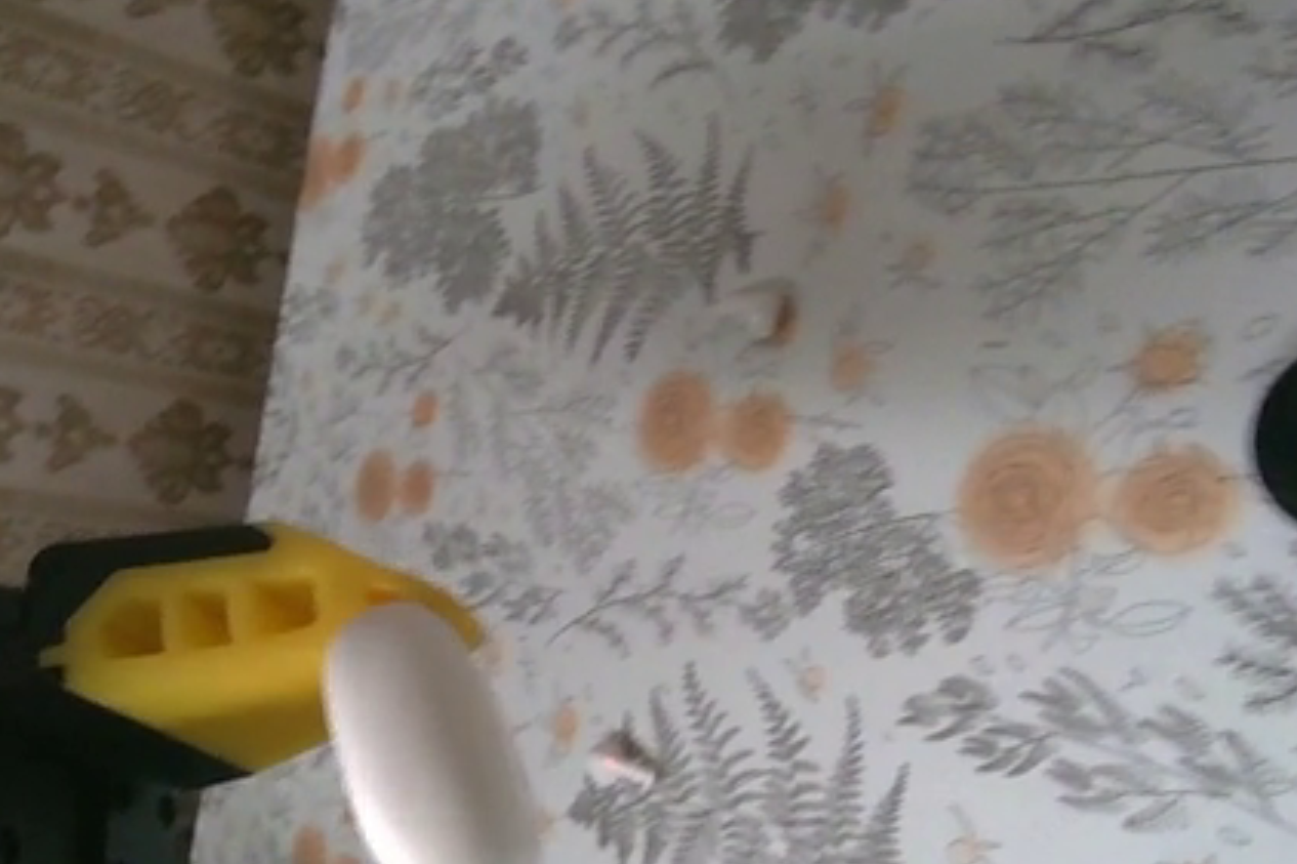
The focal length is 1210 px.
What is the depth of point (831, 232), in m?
0.413
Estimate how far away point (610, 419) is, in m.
0.492
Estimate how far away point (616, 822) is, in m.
0.462
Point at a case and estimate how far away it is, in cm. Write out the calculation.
Pixel: (431, 760)
Edge pixels: (346, 791), (509, 733)
Apparent span = √((509 - 346)² + (791 - 733)²) = 173 px
Real span ≈ 2.5 cm
Depth = focal length × real span / apparent span = 1210 × 2.5 / 173 = 17.5 cm
